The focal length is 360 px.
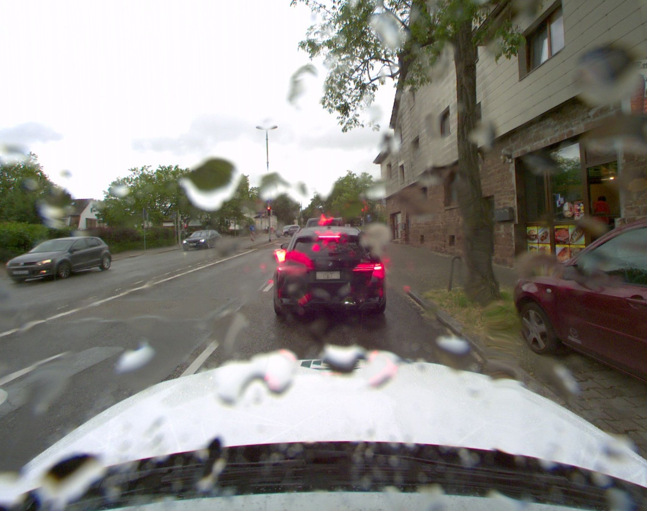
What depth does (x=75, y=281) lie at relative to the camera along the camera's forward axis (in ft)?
36.1

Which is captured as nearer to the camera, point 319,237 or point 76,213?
point 319,237

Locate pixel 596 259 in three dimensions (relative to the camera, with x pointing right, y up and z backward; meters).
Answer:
(2.32, -0.03, -3.03)

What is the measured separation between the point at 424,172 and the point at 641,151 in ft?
36.0

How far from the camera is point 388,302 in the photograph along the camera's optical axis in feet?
17.8

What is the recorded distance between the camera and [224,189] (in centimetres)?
6326

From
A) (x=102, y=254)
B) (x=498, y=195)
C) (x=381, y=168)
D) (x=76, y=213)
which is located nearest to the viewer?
(x=498, y=195)

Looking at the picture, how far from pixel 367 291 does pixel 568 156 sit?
7.38 metres

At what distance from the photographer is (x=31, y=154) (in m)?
55.2

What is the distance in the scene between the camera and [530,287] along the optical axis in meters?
3.95

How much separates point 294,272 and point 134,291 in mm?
5109

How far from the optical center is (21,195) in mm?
39959

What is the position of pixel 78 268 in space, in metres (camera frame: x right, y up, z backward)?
(-8.97, -0.44, -13.27)

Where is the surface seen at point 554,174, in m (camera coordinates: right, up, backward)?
(5.61, 1.95, -8.51)

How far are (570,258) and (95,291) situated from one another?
9954 millimetres

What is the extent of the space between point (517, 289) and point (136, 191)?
181ft

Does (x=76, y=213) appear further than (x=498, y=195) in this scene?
Yes

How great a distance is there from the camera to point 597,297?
297 centimetres

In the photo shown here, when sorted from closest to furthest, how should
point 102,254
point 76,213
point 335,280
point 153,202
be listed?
point 335,280
point 102,254
point 153,202
point 76,213

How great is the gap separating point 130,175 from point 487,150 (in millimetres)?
54982

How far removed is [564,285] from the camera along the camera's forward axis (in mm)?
3372

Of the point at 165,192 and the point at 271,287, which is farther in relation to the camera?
the point at 165,192

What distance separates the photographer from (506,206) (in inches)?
393
